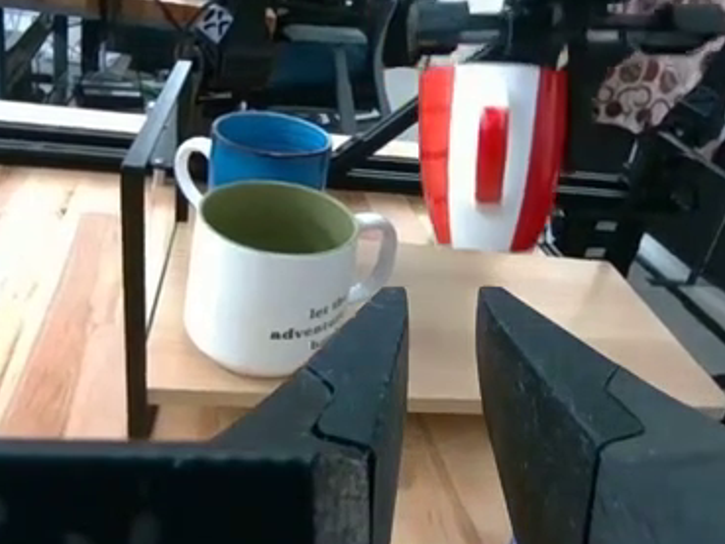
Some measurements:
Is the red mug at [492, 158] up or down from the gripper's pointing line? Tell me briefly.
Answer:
You'd move down.
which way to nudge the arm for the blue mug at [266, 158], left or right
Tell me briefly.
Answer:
I'd say left.
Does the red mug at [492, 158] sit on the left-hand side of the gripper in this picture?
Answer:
no
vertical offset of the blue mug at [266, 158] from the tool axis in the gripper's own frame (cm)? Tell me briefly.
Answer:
It's 6.0 centimetres down.
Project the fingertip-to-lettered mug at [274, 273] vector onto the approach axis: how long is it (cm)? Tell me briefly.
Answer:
21.5 centimetres ahead.
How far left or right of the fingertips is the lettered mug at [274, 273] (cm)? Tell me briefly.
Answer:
My estimate is 7.4 centimetres left.
